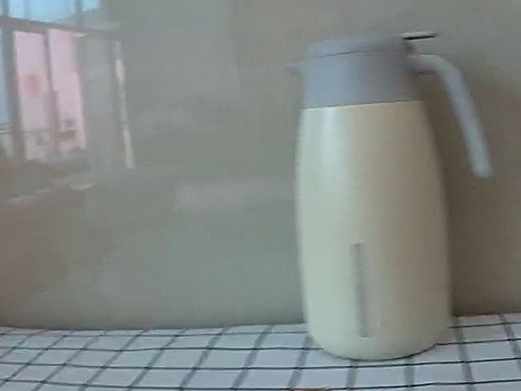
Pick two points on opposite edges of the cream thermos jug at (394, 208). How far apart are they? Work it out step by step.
Physical size ≈ 26.9 cm
Edges: (387, 37), (400, 355)
Apparent size = √((400 − 387)² + (355 − 37)²) = 318 px
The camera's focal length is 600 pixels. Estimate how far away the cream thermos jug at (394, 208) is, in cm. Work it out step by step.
Distance = focal length × physical size ÷ apparent size = 600 × 26.9 ÷ 318 = 50.8 cm
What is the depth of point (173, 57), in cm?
59.2
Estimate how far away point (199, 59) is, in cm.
58.9
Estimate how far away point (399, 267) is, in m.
0.494
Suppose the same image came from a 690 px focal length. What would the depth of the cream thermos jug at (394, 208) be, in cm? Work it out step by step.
Distance = focal length × physical size ÷ apparent size = 690 × 26.9 ÷ 318 = 58.4 cm
